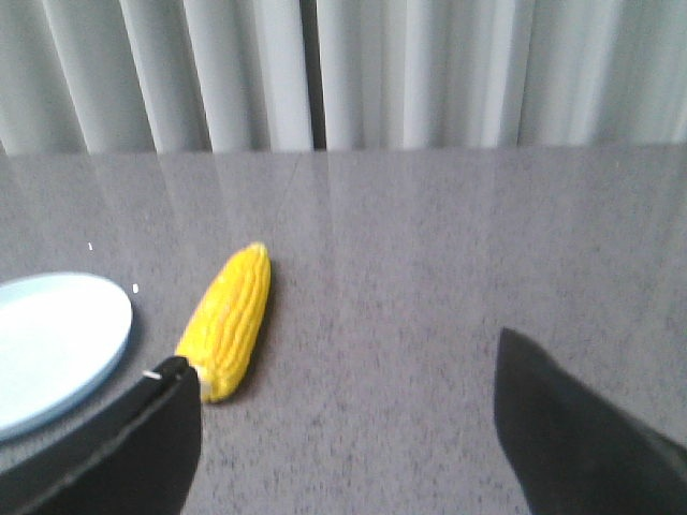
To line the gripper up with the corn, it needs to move 8.9 cm left.
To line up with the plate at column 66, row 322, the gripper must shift left.
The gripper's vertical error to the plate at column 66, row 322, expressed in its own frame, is 15.4 cm down.
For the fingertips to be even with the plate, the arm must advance 30.9 cm.
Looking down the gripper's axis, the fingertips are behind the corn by 22.4 cm.
